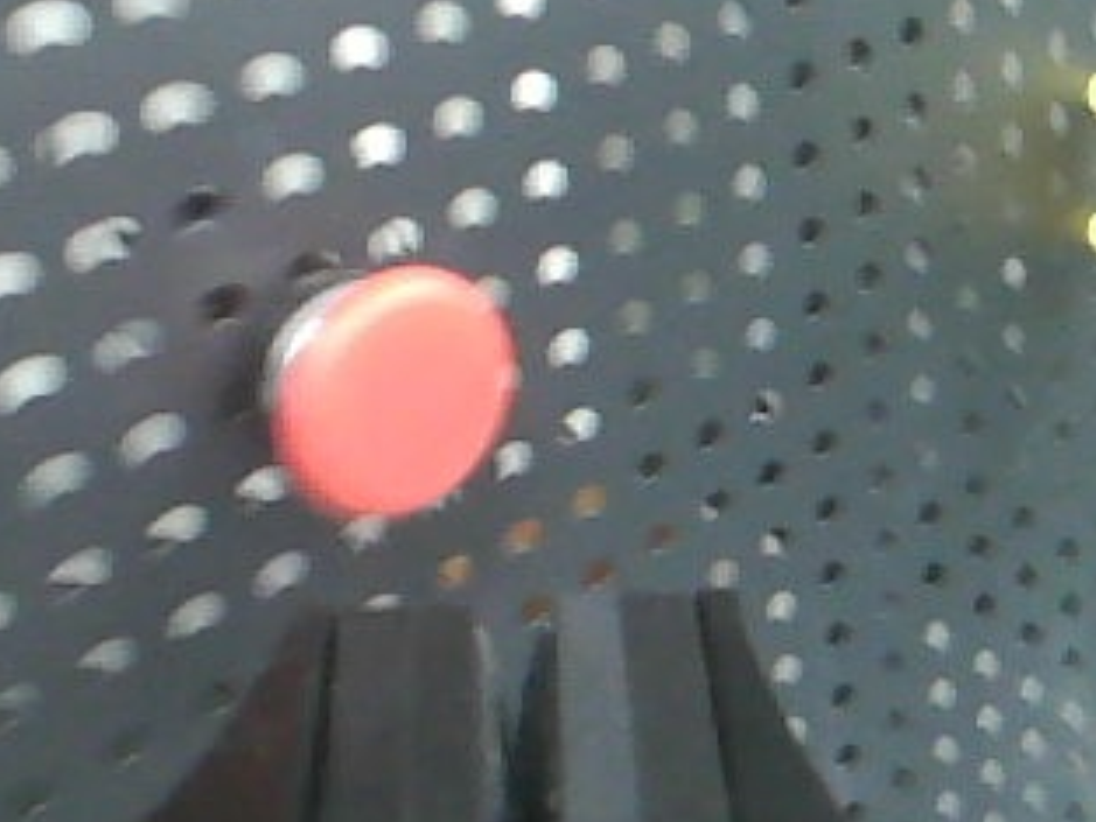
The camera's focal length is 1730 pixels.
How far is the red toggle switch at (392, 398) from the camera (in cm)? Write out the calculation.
Actual size: about 3.7 cm
Endpoints: (392, 271), (392, 515)
Size in pixels = 515 - 271 = 244 px
Distance from the camera = focal length * actual size / size in pixels = 1730 * 3.7 / 244 = 26.2 cm
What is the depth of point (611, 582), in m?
0.334
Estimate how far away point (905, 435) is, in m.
0.379
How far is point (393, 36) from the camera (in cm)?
27.6
